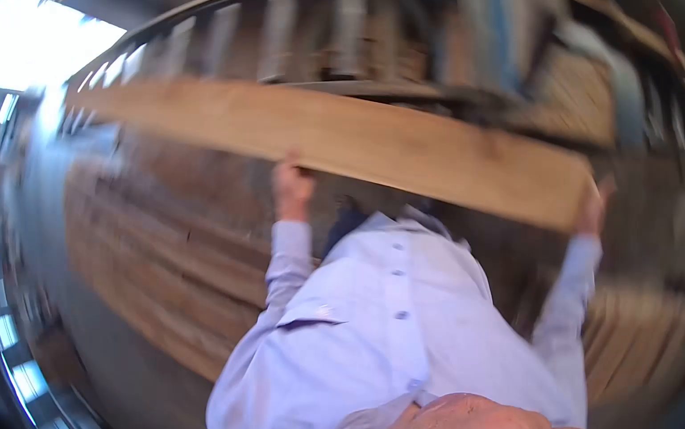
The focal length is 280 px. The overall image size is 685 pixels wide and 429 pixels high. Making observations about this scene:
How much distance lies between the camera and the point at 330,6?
1.920 feet

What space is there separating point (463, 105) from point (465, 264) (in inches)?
15.22

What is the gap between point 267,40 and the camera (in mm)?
616

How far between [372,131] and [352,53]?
23.3 centimetres

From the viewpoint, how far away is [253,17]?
2.008 ft

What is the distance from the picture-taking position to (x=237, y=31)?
625mm

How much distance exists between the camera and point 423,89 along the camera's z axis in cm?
55.7

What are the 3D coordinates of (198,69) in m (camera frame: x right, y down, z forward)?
(-0.448, -0.420, 0.663)

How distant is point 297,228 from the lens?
554 mm

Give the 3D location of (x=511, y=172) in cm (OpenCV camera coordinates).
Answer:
(32.9, -7.6, 45.7)

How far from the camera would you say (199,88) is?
66.5cm

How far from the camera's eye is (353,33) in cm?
58.7

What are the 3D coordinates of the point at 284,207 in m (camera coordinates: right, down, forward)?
(-0.119, -0.014, 0.559)

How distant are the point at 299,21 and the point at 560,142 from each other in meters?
0.760

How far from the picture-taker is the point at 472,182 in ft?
1.579

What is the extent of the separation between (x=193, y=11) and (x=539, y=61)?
1.006m

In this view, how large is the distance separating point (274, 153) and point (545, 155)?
0.589 metres
